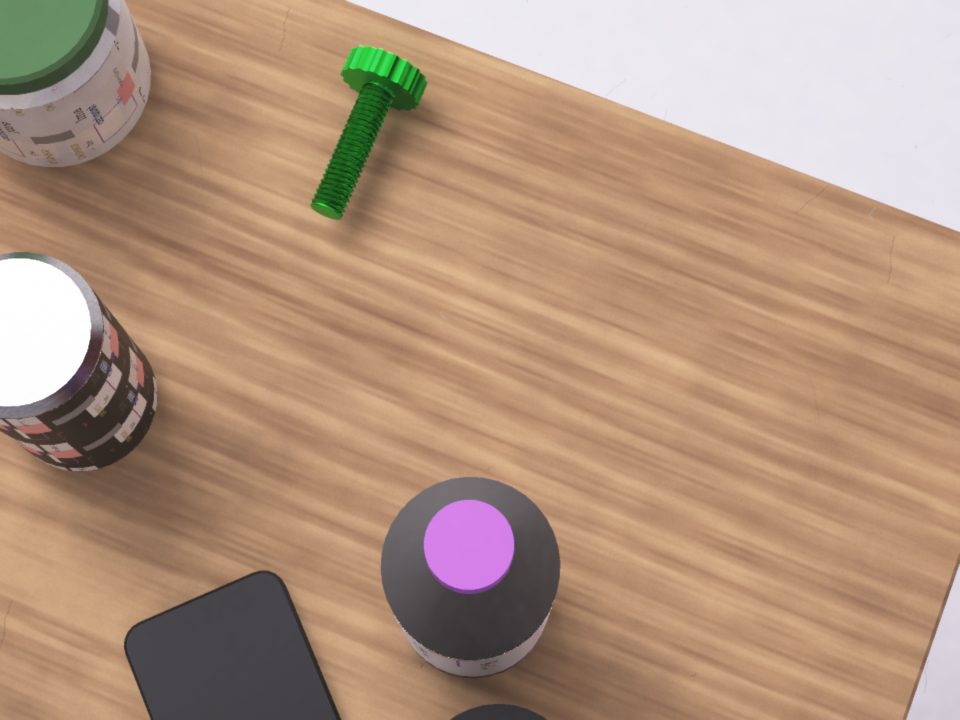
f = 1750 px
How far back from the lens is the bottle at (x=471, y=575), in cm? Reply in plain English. I'd estimate 57.9 centimeters.
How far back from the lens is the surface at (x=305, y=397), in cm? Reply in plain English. I'd estimate 78.4 centimeters.
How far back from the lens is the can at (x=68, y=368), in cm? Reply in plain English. I'd estimate 66.2 centimeters.
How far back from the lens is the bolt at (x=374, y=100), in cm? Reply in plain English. I'd estimate 79.1 centimeters.
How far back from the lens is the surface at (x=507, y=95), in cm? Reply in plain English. I'd estimate 81.8 centimeters.
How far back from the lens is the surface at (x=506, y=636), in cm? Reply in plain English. I'd estimate 62.3 centimeters.
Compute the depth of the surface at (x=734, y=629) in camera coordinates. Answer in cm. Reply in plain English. Roughly 75.9 centimeters.
